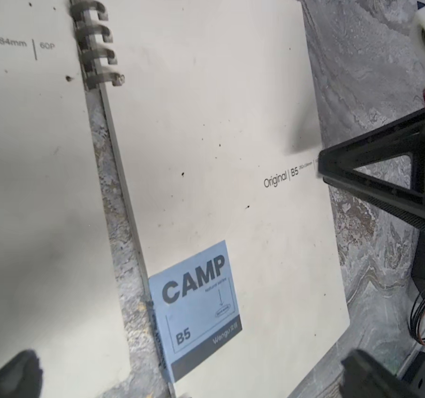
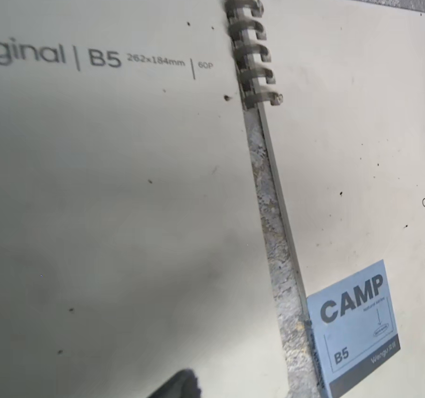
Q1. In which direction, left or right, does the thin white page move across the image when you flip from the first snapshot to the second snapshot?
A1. right

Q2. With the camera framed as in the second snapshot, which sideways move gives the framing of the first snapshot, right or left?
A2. right

